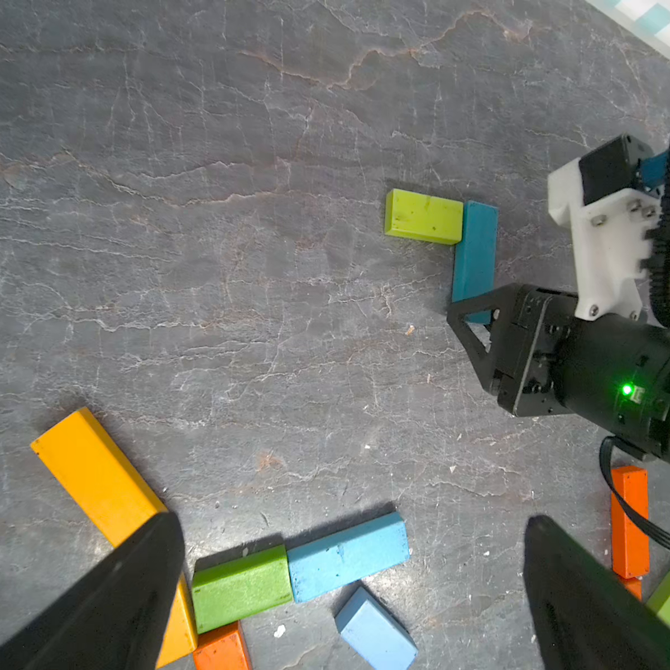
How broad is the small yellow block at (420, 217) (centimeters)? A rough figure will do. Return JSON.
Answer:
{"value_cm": 3}
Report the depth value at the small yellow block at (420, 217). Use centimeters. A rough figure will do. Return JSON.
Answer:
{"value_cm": 28}
